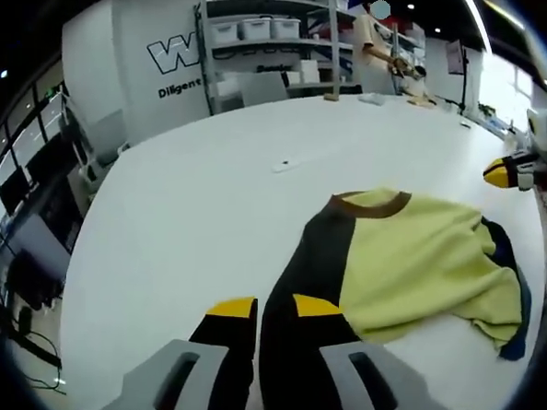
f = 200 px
Q1. Work out how far the spot at [308, 76] is from the camera's viewpoint.
A1. About 1.907 m

Q2. the depth at the yellow sweater near [411, 265]?
A2. About 0.150 m

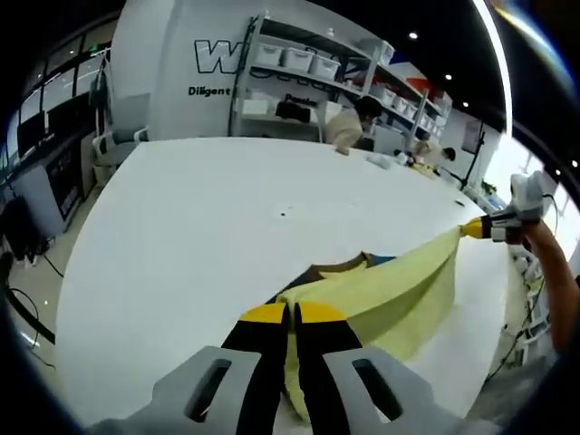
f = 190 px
Q3. Work out how far the white table near [227, 227] is from the camera's viewpoint.
A3. About 0.347 m

Q4. the depth at the spot at [375, 102]?
A4. About 1.334 m

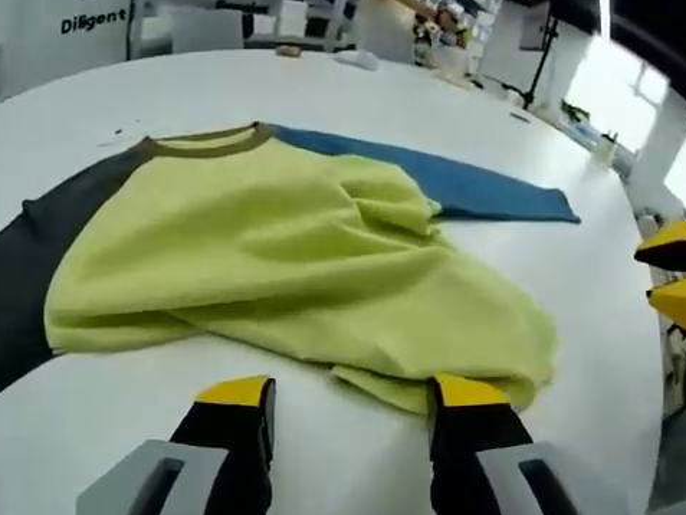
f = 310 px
Q5. Work out how far the blue sleeve near [465, 187] is from the camera's viewpoint.
A5. About 0.311 m

Q6. the depth at the spot at [376, 61]?
A6. About 0.812 m

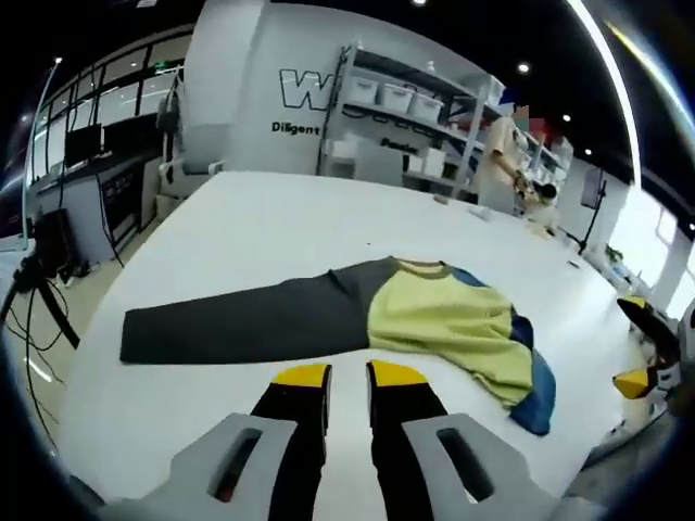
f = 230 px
Q7. Work out how far the spot at [512, 385] is from the camera's viewpoint.
A7. About 0.211 m

Q8. the depth at the white bench near [273, 228]?
A8. About 0.465 m

